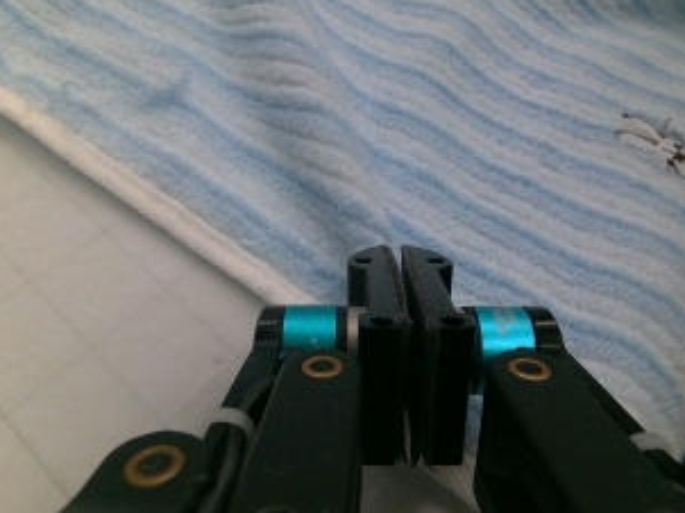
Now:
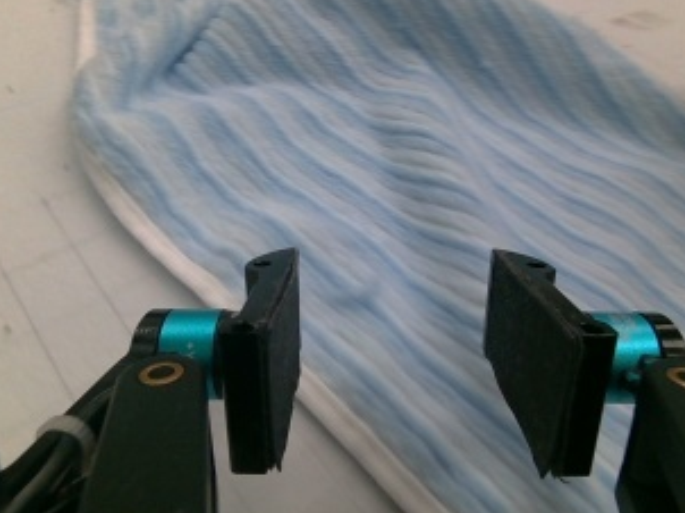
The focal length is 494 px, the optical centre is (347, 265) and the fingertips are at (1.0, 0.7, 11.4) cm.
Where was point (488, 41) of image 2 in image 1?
out of view
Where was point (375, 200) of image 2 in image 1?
[191, 16]
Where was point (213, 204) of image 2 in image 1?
[10, 29]
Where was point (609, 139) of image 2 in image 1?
out of view
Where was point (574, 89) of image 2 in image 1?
out of view
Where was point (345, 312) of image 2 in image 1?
[153, 111]
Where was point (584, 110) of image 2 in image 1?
out of view
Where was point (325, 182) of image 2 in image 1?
[138, 6]
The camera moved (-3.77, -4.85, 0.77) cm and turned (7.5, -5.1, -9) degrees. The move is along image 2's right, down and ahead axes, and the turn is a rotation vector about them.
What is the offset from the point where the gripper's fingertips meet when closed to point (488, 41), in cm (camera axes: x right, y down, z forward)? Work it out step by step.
Same point in image 1: out of view, so can't triangulate
Estimated depth ~ 22.8 cm
Right of the camera = (x - centre x) * depth / focal length = (488 - 347) * 22.8 / 494 = 6.5 cm
Down from the camera = (y - centre y) * depth / focal length = (41 - 265) * 22.8 / 494 = -10.3 cm
From the fingertips = (right, down, depth) - fingertips = (6.5, -10.3, 22.8) - (1.0, 0.7, 11.4) = (5.5, -11.0, 11.4) cm
Would closing now pinch that exact spot? no
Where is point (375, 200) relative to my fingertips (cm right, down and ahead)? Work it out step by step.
Same point in image 1: (191, 16)
Lens distortion: small
Without the rotation = (191, 16) rotated by (-7.5, 5.1, 9) degrees = (278, 80)
Parallax in y = 80 - 200 = -120 px
Pixels from centre = 80 - 265 = -185 px
Depth = (focal length * move down - pixels from centre * move ahead) / parallax = (494 * (-4.85) - (-185) * 0.77) / (-120) = (-2395.9 - (-142.45)) / (-120) = -2253.45 / (-120) = 18.8 cm
Right of the camera = (x - centre x) * depth / focal length = (375 - 347) * 18.8 / 494 = 1.1 cm
Down from the camera = (y - centre y) * depth / focal length = (200 - 265) * 18.8 / 494 = -2.5 cm
From the fingertips = (right, down, depth) - fingertips = (1.1, -2.5, 18.8) - (1.0, 0.7, 11.4) = (0.1, -3.2, 7.4) cm
Would closing now pinch that exact spot? no
